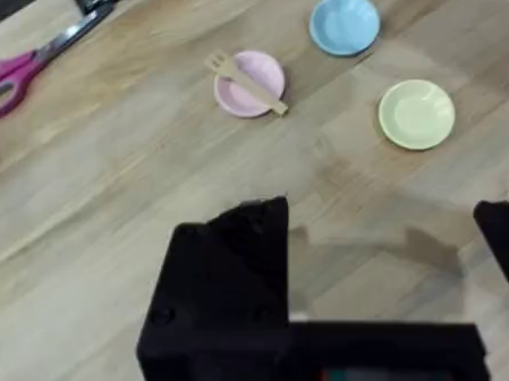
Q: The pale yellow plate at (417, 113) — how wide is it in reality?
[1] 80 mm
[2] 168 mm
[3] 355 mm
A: [1]
